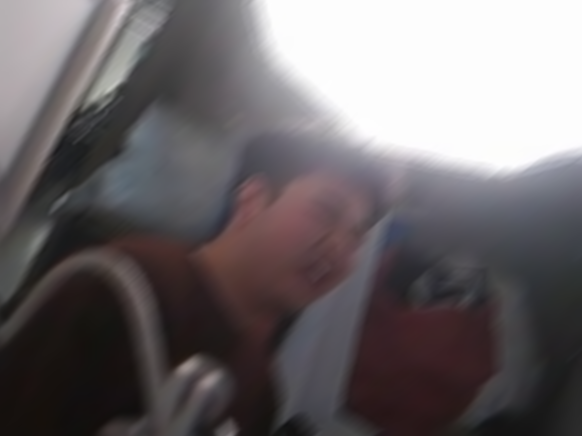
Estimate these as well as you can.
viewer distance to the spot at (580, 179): 12ft
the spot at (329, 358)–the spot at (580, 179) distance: 6ft
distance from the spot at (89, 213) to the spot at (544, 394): 6ft
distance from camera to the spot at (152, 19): 12ft
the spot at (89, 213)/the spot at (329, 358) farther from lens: the spot at (89, 213)
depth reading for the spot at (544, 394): 12ft
